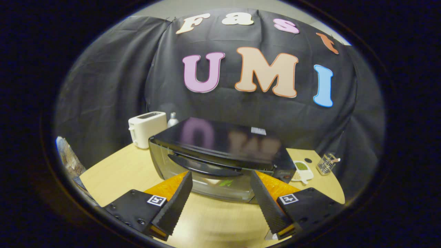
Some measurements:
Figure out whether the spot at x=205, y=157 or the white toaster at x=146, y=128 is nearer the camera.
The spot at x=205, y=157, it seems.
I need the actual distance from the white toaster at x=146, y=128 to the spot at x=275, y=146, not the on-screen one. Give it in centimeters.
About 50.9 cm, straight-line.
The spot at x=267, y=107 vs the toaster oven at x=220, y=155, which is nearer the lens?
The toaster oven at x=220, y=155 is nearer the lens.
